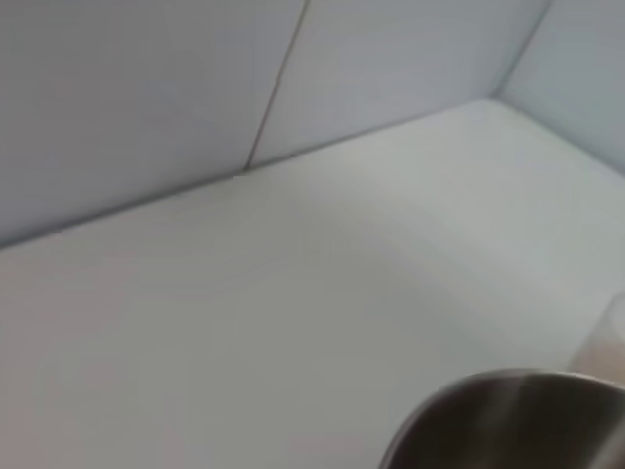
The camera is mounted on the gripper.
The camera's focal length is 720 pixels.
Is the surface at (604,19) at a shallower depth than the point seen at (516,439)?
no
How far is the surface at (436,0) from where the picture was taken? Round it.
55 centimetres
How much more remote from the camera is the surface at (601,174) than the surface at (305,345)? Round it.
32 centimetres
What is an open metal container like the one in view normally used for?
Holding liquids or other contents
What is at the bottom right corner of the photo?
It is a round, open container with a dark, shiny metallic inside, only partly in view.
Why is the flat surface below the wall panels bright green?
The flat surface isn't green; it is plain white or pale grey.
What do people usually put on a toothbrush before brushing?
Toothpaste
